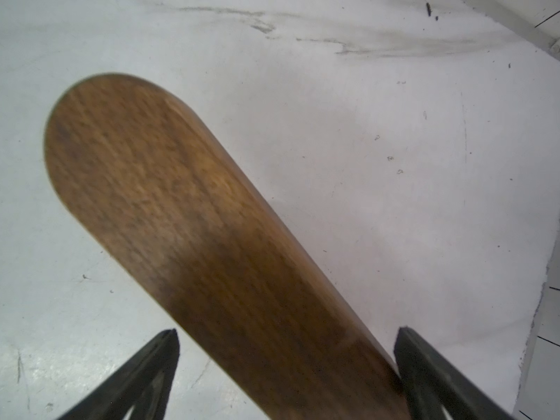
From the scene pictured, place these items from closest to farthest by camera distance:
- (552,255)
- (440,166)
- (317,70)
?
(317,70)
(440,166)
(552,255)

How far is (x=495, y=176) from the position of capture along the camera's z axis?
0.651 ft

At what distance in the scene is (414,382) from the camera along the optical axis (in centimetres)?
8.2

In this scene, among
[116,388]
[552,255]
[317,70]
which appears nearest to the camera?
[116,388]

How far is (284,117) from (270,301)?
124 mm

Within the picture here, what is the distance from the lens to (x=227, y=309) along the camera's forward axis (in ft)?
0.258

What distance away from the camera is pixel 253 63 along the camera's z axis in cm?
16.0

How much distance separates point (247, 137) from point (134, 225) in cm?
10.3

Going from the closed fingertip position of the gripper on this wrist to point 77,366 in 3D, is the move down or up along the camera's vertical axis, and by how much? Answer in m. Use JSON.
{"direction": "down", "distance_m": 0.038}

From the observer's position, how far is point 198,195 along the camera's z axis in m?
0.072

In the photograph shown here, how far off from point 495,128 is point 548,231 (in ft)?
0.345

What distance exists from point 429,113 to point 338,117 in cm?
7.8

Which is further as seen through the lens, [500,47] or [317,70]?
[500,47]

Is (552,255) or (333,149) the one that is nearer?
(333,149)

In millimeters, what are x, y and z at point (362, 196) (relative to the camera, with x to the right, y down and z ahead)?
(62, -9, 176)

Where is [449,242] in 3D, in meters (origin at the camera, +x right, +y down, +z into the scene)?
(0.140, 0.025, 0.191)

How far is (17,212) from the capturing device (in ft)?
0.450

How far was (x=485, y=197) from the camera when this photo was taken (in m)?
0.197

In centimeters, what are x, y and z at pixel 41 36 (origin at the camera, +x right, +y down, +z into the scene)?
(-13.8, -9.3, 13.8)

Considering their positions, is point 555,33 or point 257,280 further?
point 555,33

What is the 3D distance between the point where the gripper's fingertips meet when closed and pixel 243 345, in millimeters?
22

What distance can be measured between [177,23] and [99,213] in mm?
137

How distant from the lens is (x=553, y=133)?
0.209 m

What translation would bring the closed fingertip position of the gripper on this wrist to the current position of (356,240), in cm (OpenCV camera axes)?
(5.5, -2.9, 8.1)

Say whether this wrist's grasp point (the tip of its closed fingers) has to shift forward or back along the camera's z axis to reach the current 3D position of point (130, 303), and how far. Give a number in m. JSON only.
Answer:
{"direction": "forward", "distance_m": 0.054}

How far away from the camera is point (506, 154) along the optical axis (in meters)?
0.200

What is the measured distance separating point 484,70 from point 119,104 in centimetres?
26.5
